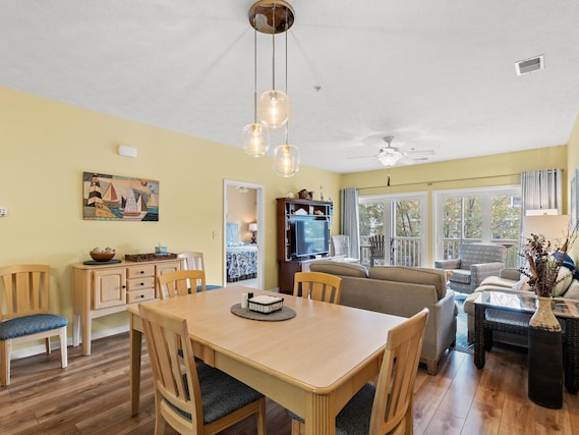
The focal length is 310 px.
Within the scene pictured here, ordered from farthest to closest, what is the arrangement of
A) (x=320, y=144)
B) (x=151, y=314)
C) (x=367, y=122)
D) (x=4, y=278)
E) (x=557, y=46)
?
(x=320, y=144), (x=367, y=122), (x=4, y=278), (x=557, y=46), (x=151, y=314)

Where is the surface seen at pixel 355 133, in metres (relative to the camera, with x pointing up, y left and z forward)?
(1.20, -0.95, 4.49)

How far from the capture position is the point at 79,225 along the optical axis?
3.40m

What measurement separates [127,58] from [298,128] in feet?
7.58

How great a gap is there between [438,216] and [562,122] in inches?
110

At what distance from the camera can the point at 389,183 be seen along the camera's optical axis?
657 centimetres

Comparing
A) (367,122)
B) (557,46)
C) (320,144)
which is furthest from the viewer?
(320,144)

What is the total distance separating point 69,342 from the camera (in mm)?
3323

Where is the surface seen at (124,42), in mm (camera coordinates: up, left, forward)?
(1283, 1211, 2222)

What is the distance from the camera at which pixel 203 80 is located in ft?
9.33

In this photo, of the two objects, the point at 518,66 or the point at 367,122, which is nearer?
the point at 518,66

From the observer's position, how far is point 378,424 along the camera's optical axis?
1.22m

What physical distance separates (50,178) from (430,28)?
3.76 m

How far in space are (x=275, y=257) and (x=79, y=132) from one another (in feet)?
12.1

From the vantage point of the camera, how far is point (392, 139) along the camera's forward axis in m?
4.64

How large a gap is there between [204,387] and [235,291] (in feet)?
3.51

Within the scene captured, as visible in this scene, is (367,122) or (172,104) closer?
(172,104)

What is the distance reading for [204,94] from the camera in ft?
10.2

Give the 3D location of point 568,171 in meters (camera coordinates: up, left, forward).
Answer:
(0.72, -4.35, 4.99)

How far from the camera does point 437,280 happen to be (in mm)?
2817

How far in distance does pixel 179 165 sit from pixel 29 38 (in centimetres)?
231

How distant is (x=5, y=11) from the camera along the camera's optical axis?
6.19 feet
